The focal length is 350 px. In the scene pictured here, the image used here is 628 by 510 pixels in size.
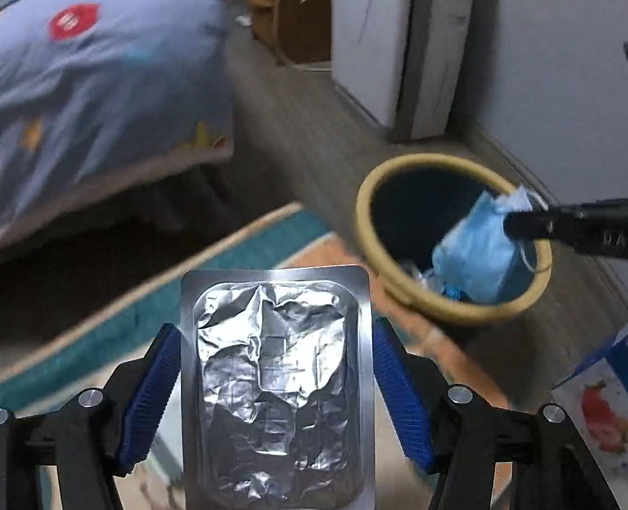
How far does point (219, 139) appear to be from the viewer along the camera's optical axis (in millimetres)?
403

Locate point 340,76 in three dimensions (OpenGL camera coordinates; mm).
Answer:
(99, 591, -1050)

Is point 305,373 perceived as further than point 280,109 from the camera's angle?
No

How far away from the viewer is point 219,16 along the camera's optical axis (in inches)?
14.65

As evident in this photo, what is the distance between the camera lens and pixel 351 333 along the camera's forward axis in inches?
4.67

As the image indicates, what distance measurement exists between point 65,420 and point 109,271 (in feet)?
2.240

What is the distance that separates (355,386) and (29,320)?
748 millimetres

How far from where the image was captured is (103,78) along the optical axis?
0.316m

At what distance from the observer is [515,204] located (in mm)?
208

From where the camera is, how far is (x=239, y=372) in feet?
0.365

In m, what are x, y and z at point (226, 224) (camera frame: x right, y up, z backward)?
(-0.164, 0.057, -0.635)

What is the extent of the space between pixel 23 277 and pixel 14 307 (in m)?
0.085

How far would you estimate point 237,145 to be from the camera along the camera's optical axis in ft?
3.007

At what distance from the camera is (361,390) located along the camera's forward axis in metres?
0.113

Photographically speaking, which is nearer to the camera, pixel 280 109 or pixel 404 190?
pixel 404 190

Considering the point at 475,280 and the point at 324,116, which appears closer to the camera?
the point at 475,280

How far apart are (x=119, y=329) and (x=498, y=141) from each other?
3.263 ft

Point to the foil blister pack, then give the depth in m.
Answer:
[277,393], 0.109 m
